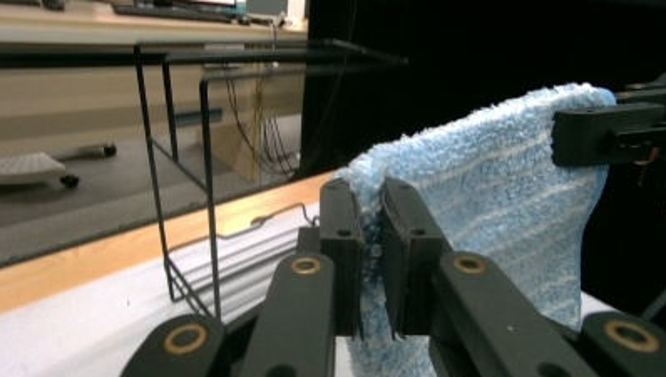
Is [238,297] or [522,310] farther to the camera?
[238,297]

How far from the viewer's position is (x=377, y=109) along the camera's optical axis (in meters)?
1.633

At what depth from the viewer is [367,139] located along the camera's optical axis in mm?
1726

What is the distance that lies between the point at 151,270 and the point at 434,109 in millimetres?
1232

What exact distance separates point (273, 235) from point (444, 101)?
3.517 feet

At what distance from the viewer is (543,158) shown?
15.4 centimetres

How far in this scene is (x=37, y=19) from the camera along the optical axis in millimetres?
1024

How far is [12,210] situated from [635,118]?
73.39 inches

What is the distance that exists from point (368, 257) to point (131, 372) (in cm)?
6.3

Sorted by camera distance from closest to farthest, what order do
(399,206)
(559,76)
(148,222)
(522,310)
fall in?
(522,310) → (399,206) → (559,76) → (148,222)

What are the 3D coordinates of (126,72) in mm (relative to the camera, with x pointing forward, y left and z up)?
(1262, 730, 408)

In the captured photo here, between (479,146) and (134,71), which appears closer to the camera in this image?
(479,146)

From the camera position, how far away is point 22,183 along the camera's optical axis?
1.462 meters

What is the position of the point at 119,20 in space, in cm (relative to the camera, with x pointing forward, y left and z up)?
(120.4, 72.0, 56.5)

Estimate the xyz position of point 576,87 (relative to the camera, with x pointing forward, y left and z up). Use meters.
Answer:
(0.156, -0.104, 0.043)

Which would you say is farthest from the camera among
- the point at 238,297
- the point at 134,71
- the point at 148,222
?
the point at 148,222

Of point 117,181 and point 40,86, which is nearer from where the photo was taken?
point 40,86

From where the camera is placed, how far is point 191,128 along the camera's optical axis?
152.9 cm

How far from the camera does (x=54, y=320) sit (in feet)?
1.126

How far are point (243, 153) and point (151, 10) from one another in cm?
71.5

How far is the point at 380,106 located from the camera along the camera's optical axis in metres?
1.607

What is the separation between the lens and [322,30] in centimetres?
141.3

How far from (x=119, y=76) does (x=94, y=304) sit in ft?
3.729
